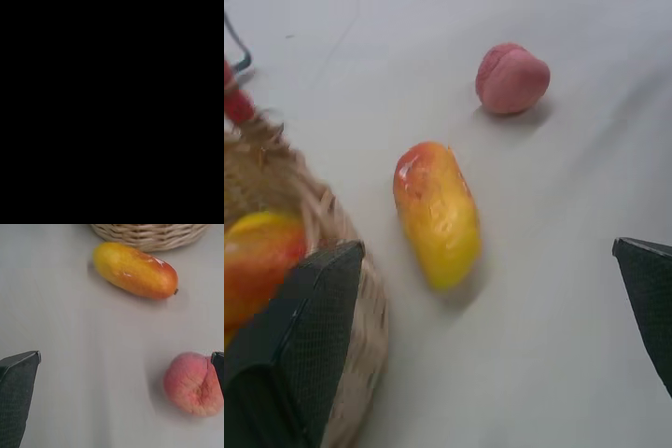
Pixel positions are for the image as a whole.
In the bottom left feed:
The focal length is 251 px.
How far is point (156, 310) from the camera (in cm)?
31.0
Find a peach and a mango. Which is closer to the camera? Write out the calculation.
Peach: pixel (193, 384), depth ~ 21.2 cm
Mango: pixel (135, 270), depth ~ 27.7 cm
Compare the depths: 21.2 < 27.7
Answer: peach
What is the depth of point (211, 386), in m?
0.209
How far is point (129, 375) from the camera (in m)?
0.266
